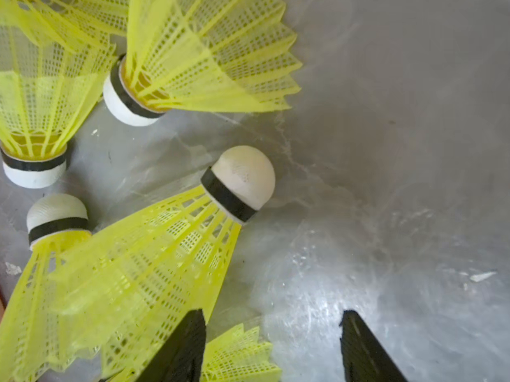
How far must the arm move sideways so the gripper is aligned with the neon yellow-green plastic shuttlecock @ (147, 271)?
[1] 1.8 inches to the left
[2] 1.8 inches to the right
[1] 1.8 inches to the left
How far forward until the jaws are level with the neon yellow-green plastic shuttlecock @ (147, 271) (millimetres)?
13 millimetres
